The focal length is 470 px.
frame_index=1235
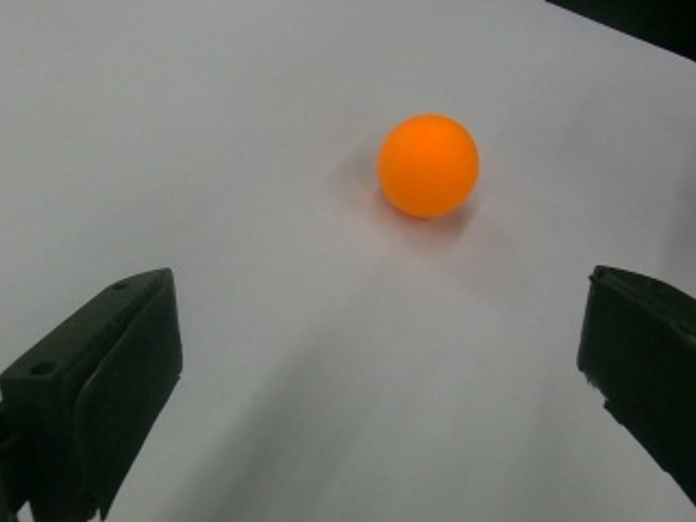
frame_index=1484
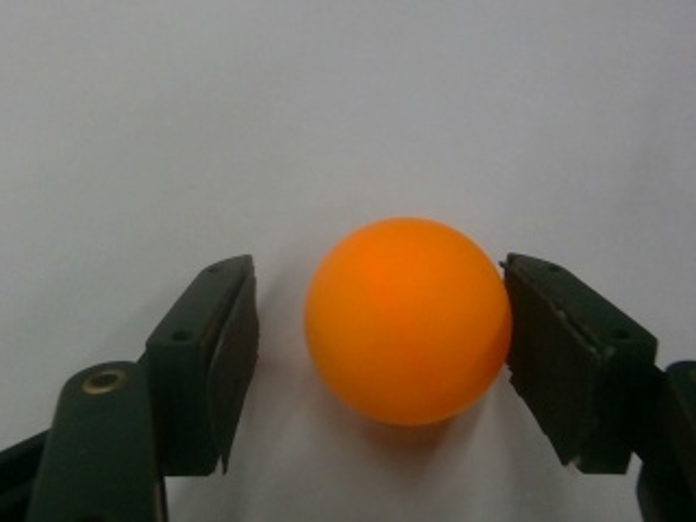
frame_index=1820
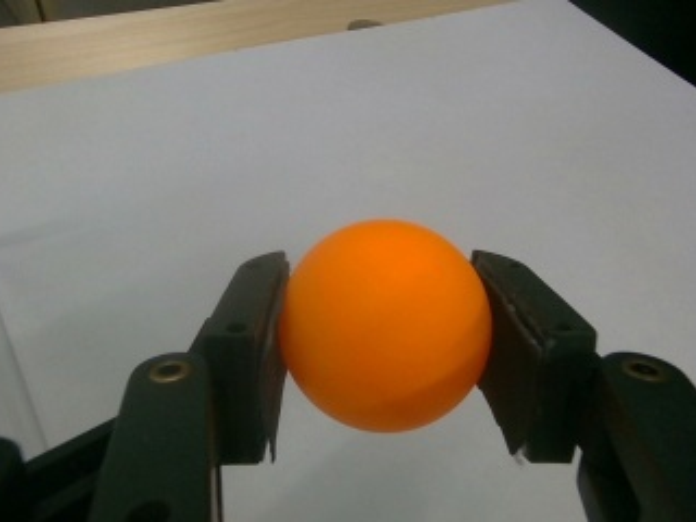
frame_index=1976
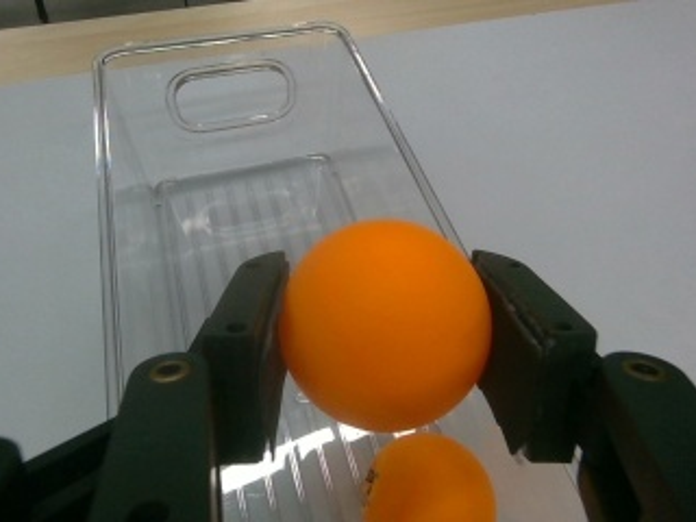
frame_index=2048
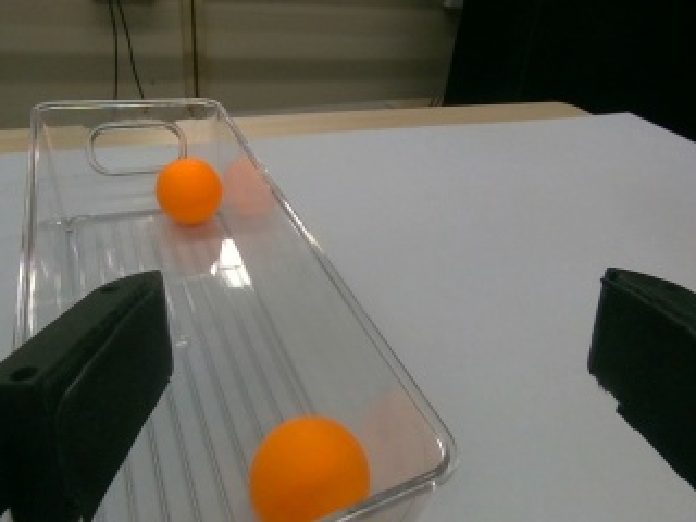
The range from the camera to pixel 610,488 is 202 mm.
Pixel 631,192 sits 442 mm from the camera.
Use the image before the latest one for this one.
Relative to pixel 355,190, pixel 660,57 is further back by 84 mm.
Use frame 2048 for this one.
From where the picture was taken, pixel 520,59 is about 1245 mm away.
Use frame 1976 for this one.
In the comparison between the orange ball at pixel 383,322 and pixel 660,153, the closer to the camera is the orange ball at pixel 383,322.
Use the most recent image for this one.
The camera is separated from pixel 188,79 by 1399 mm.
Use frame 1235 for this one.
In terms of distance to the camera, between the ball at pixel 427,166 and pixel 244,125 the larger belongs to pixel 244,125.
